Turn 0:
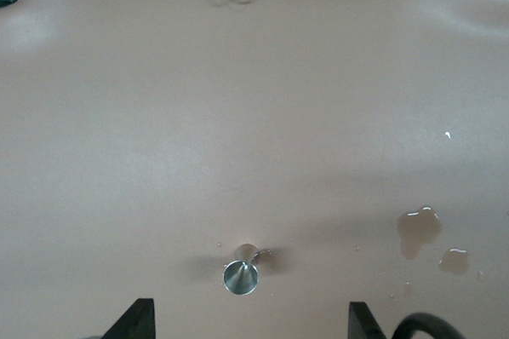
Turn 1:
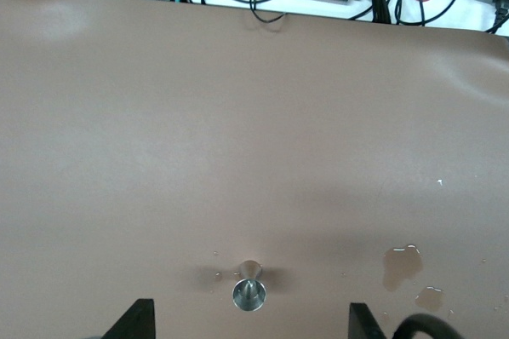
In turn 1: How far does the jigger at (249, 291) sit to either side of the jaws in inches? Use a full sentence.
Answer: The horizontal offset in the image from the tool tip to the jigger at (249, 291) is 0.9 inches to the left.
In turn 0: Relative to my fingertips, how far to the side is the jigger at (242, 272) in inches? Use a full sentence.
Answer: Measured left/right from the fingertips, the jigger at (242, 272) sits 1.3 inches to the left.
